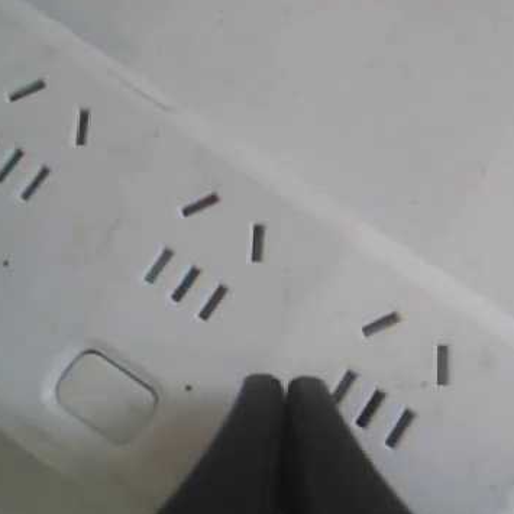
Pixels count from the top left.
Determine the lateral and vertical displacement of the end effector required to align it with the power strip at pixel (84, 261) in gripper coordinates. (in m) left by 0.040 meters, up by 0.027 meters
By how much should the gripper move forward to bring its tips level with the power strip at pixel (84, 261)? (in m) approximately 0.033 meters
